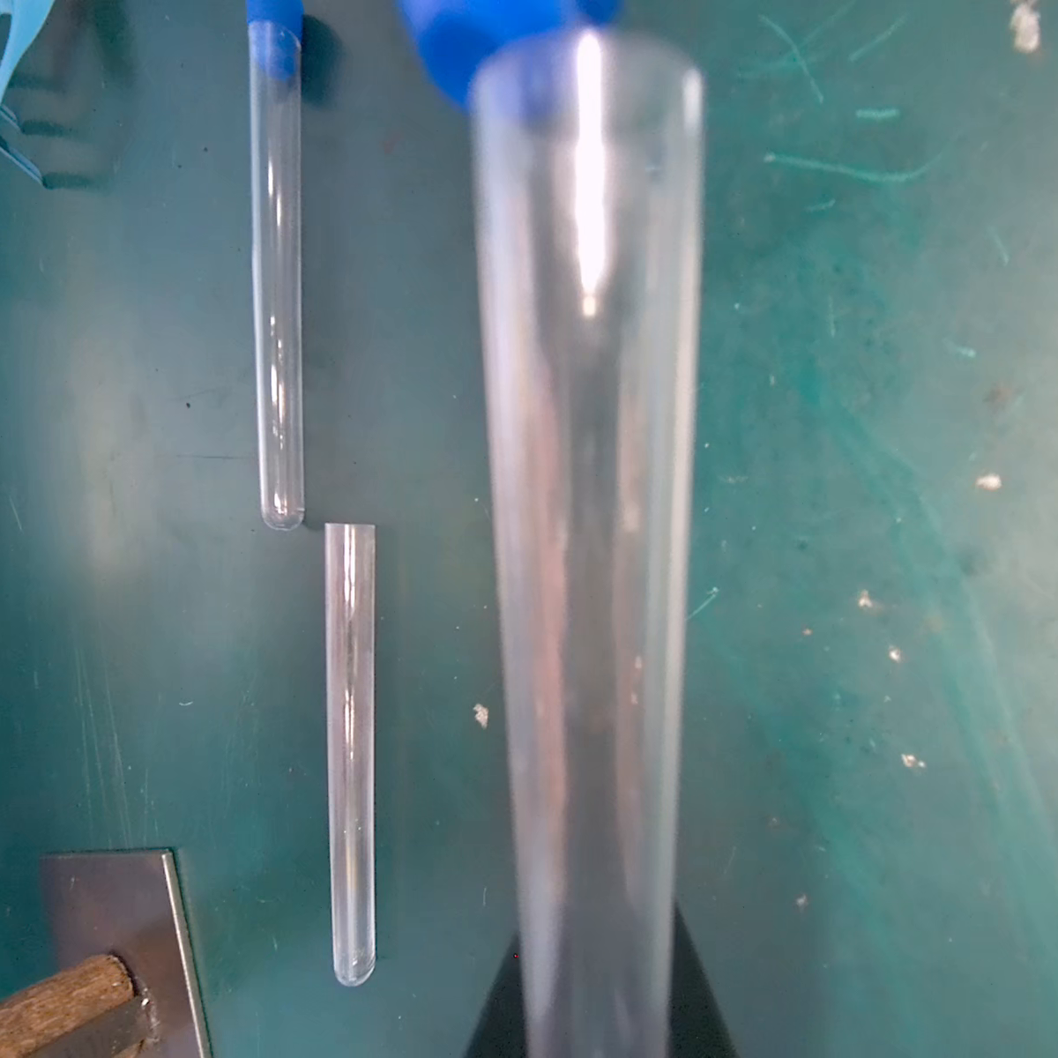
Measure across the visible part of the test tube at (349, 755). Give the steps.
Physical size ≈ 14.9 cm
Edge pixels: (349, 524), (350, 985)
Size in the image = √((350 − 349)² + (985 − 524)²) = 461 px
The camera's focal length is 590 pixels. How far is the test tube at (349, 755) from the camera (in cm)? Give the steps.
Depth = focal length × physical size ÷ size in the image = 590 × 14.9 ÷ 461 = 19.1 cm
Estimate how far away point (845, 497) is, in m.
0.127
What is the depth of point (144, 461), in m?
0.253
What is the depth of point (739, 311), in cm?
13.4
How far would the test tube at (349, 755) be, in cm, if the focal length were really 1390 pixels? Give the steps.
Depth = focal length × physical size ÷ size in the image = 1390 × 14.9 ÷ 461 = 44.9 cm
